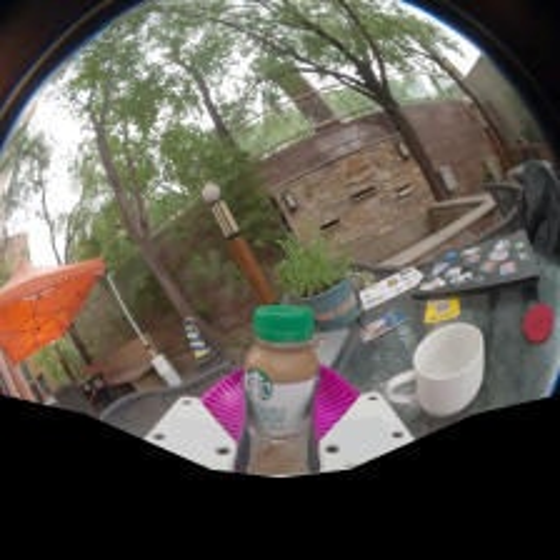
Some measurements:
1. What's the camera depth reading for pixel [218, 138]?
265 cm
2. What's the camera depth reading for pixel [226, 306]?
313 cm
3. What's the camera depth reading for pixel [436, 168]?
294 cm
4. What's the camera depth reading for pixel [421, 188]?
307 cm
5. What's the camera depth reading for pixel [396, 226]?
326 cm
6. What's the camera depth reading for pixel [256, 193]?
272 cm
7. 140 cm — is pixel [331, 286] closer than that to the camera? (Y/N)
Y
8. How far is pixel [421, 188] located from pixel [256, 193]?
291 cm
